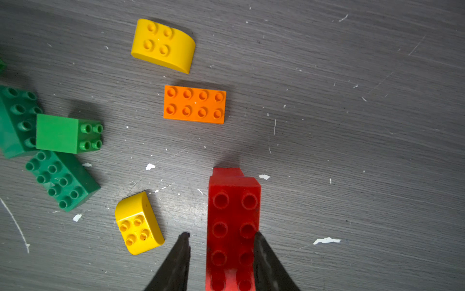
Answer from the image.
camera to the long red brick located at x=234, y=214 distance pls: 9 centimeters
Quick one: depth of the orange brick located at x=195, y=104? 16 centimeters
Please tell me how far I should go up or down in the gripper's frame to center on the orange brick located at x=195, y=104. 5 centimeters up
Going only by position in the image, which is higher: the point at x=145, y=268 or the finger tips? the finger tips
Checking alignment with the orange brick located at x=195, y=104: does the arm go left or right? left
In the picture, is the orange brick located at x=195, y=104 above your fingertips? yes
